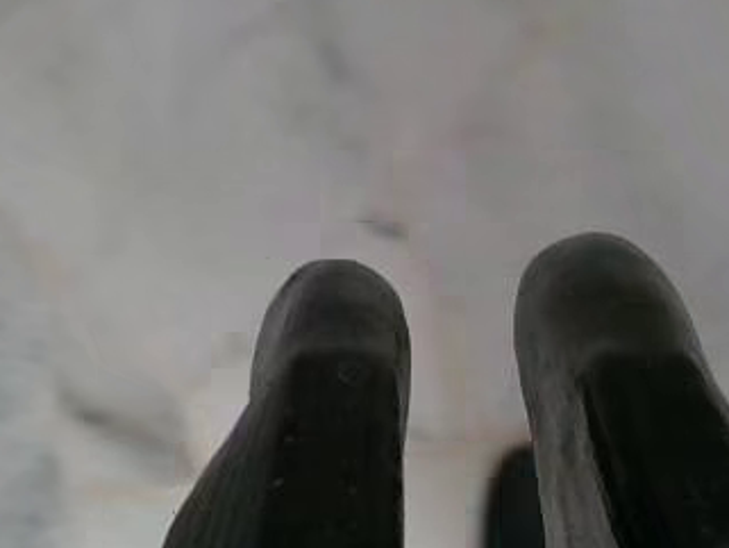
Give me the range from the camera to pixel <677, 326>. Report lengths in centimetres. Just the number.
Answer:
8.3
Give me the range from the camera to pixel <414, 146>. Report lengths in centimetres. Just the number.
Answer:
65.6
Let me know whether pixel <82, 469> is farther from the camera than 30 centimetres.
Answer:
Yes
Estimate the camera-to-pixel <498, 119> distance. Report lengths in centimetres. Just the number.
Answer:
65.0
